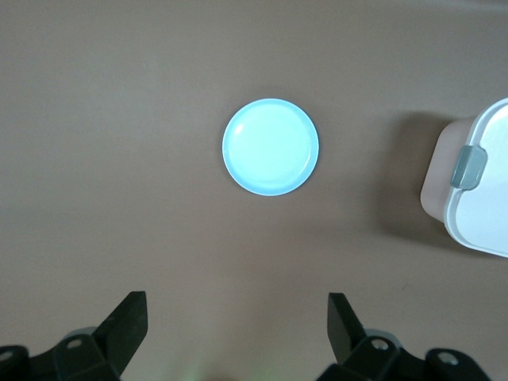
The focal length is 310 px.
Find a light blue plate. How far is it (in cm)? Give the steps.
Location: (271, 144)
Opposite edges: (270, 98), (270, 195)
Size in the image = 195 - 98 = 97 px
True size ≈ 18.7 cm
Depth = focal length * true size / size in the image = 310 * 18.7 / 97 = 59.8 cm
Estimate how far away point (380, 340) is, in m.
0.106
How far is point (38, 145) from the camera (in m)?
0.623
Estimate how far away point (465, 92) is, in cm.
58.8
